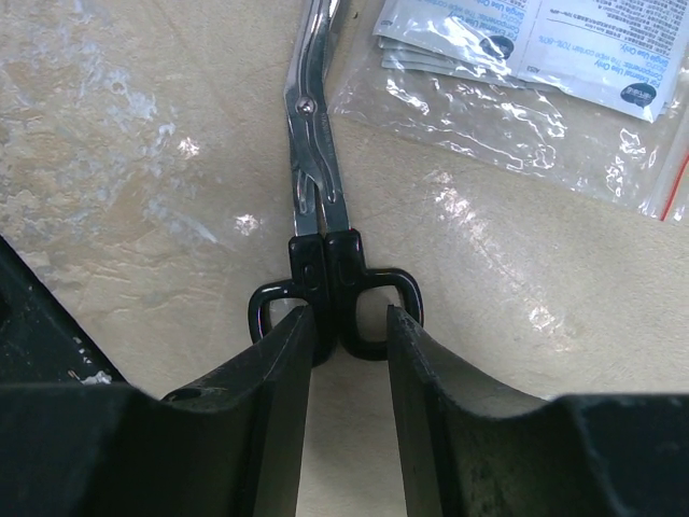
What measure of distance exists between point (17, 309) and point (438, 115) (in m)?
0.169

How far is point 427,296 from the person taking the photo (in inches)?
6.05

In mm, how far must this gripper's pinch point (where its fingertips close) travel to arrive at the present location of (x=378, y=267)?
20

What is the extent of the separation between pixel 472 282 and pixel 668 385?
0.083 metres

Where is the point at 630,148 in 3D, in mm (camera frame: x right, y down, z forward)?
(96, -41, 145)

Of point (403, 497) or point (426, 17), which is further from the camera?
point (403, 497)

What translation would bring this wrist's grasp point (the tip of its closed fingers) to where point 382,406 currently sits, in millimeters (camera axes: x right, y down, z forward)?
(12, 35, 9)

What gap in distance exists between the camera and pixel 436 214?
5.92 inches

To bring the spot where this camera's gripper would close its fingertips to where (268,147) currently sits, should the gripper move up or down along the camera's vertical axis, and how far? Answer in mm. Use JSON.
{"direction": "up", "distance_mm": 60}

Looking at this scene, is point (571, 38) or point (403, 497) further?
point (403, 497)

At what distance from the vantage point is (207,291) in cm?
15.6

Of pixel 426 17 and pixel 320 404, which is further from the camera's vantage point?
pixel 320 404

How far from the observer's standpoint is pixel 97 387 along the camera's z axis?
0.034 metres

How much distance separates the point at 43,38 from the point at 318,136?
104 millimetres

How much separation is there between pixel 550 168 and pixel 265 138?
0.101 m

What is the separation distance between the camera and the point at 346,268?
14.9 cm

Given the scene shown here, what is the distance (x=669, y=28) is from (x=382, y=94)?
0.094 metres

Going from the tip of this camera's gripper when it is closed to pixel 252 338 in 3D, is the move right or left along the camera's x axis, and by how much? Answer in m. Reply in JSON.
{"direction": "left", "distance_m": 0.035}

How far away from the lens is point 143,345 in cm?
15.9

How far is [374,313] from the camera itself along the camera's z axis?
15.5 centimetres

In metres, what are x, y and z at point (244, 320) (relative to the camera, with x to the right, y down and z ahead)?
(-0.040, 0.020, 0.157)

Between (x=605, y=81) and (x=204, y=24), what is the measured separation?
13.7 cm

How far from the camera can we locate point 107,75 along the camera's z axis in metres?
0.149

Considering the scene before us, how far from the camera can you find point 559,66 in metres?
0.136

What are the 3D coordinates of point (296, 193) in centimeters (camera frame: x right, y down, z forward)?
(-2.0, -2.5, 14.9)
